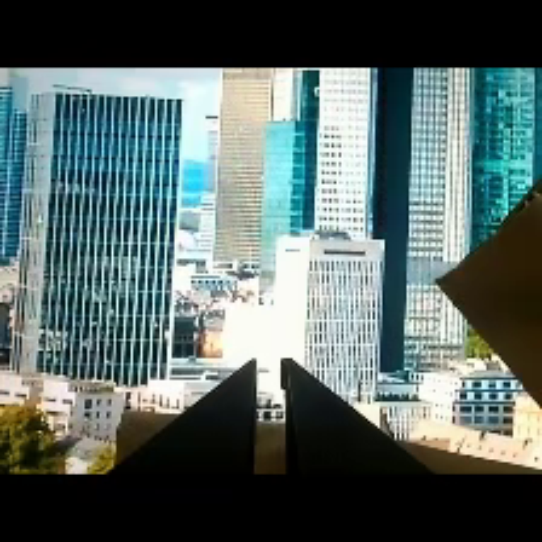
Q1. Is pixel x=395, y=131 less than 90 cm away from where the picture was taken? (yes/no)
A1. yes

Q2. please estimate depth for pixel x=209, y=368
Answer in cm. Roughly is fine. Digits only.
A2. 37

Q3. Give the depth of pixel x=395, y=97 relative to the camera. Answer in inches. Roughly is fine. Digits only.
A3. 14

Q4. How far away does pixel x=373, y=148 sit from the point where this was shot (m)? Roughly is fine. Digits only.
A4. 0.37

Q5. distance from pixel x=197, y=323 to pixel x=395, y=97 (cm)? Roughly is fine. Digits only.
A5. 19

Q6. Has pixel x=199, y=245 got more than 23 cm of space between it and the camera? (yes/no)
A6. yes

